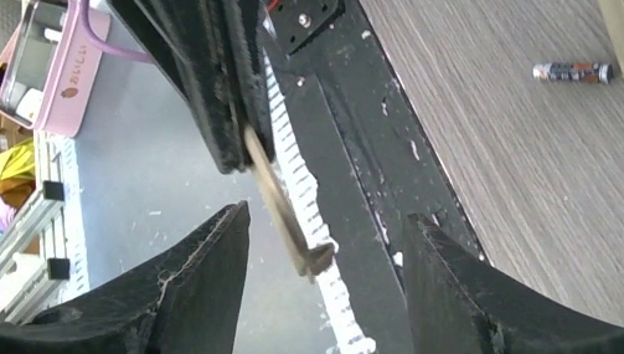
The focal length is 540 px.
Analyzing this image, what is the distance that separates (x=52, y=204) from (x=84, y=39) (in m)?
0.226

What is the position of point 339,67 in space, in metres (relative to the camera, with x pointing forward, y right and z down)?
(0.431, 0.023, -0.089)

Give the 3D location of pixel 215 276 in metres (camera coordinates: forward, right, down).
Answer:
(0.105, -0.018, 0.019)

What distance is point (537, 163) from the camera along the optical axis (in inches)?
12.22

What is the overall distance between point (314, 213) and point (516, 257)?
162 mm

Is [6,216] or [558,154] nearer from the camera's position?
[558,154]

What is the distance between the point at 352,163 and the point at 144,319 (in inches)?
13.39

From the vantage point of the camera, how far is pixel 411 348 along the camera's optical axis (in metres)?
0.344

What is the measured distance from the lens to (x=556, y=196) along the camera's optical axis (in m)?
0.300

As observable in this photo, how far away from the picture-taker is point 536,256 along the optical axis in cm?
30.3

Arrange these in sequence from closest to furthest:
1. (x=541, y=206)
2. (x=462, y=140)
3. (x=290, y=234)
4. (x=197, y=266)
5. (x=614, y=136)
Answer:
(x=197, y=266) < (x=290, y=234) < (x=614, y=136) < (x=541, y=206) < (x=462, y=140)

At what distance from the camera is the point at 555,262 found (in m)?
0.295

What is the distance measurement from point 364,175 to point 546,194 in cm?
13.4

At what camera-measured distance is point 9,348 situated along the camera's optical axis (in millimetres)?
45

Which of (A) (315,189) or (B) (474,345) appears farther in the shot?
(A) (315,189)

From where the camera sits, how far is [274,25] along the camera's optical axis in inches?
19.10

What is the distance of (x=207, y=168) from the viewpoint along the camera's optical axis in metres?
0.529

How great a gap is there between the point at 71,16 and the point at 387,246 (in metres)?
0.549

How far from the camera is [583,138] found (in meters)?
0.294

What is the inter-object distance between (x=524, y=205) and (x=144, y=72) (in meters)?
0.491

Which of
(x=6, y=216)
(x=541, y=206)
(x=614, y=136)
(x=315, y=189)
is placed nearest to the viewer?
(x=614, y=136)

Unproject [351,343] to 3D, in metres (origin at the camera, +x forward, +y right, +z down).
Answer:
(0.378, 0.028, 0.116)
